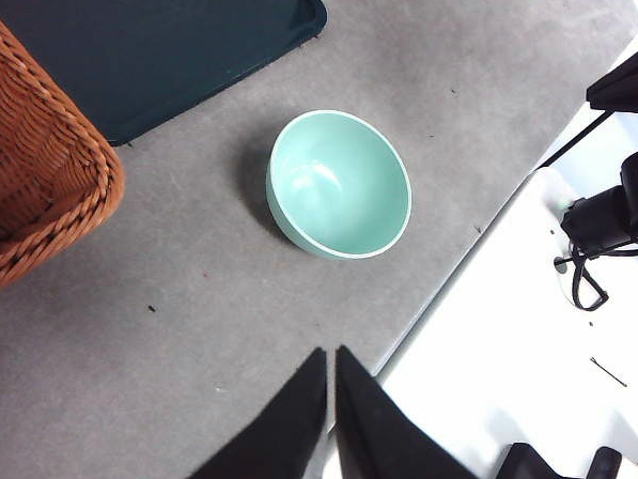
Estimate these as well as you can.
Which object has the greater depth, the surface at column 0, row 202 or the surface at column 616, row 383? The surface at column 616, row 383
Which object has the greater depth, the surface at column 363, row 136 or the surface at column 516, row 271? The surface at column 516, row 271
Which object has the greater depth, the surface at column 512, row 278 or the surface at column 114, row 320? The surface at column 512, row 278
What's the z-distance of the surface at column 461, row 55 from the camera? 55.8 cm
what's the real distance the surface at column 616, row 383 to the surface at column 516, row 271 16.1 cm
How distant is the surface at column 512, row 278 from the surface at column 114, row 320? 36.4 cm
